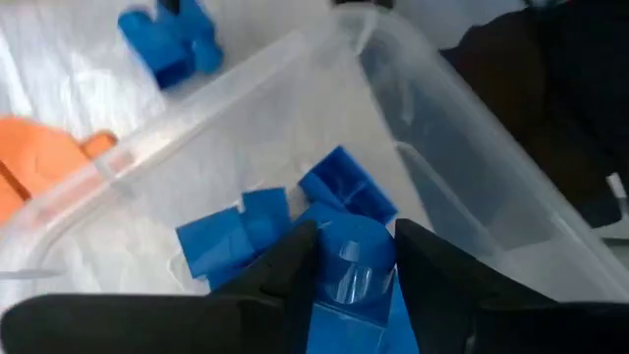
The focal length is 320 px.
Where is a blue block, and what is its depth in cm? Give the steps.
Pixel: (173, 40)
Endpoints: (137, 52), (213, 27)
Span in the image = sqrt((213 - 137)**2 + (52 - 27)**2) = 80 px
True span ~ 5.9 cm
Distance = focal length * true span / span in the image = 320 * 5.9 / 80 = 23.6 cm
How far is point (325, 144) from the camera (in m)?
0.290
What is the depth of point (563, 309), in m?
0.039
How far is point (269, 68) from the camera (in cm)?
29.1
